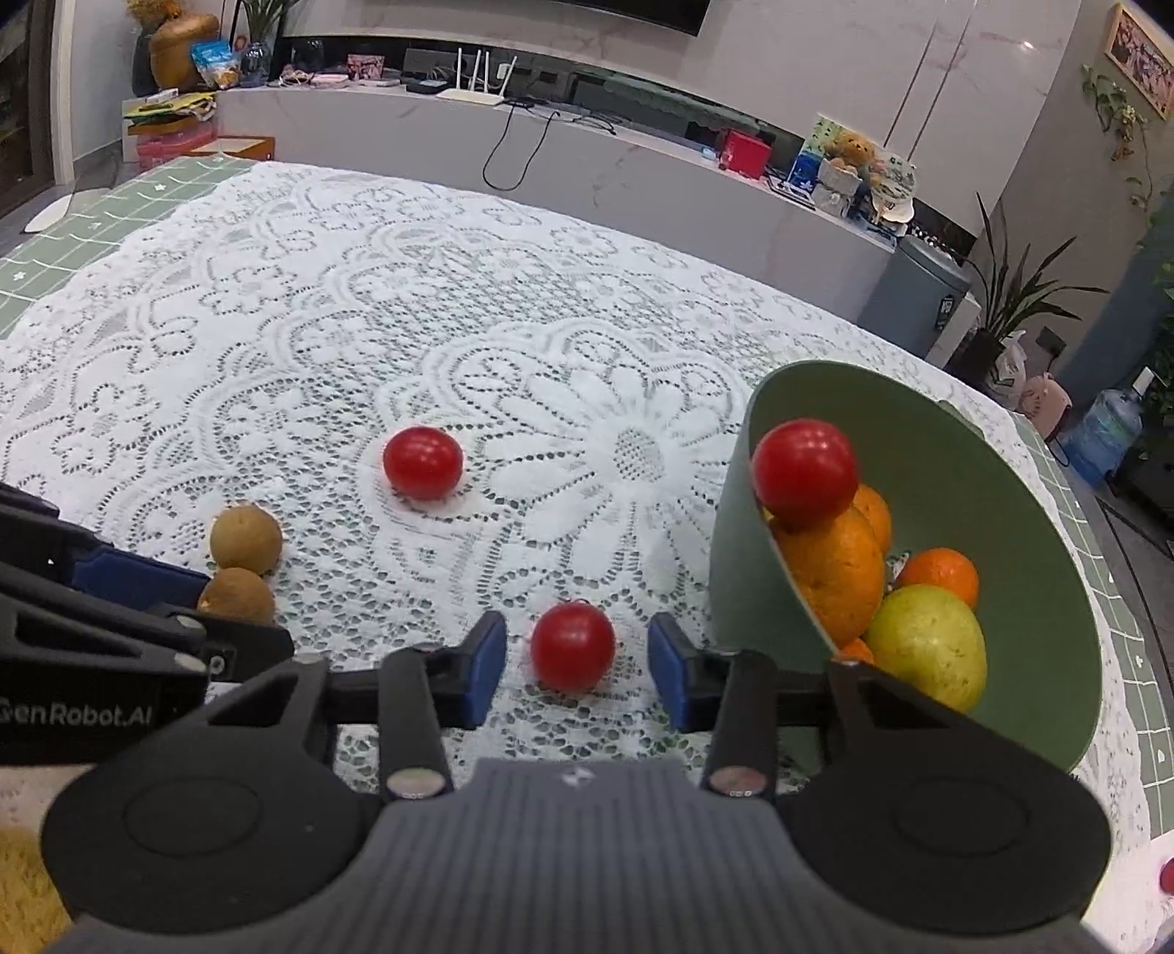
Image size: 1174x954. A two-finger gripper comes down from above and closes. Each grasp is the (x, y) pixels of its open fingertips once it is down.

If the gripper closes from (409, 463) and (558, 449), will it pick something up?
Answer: No

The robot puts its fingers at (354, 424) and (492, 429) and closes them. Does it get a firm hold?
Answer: No

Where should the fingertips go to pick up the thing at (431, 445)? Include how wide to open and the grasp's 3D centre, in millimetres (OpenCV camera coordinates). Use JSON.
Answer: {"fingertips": [[347, 470], [497, 476]], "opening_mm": 65, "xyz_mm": [-66, -9, 226]}

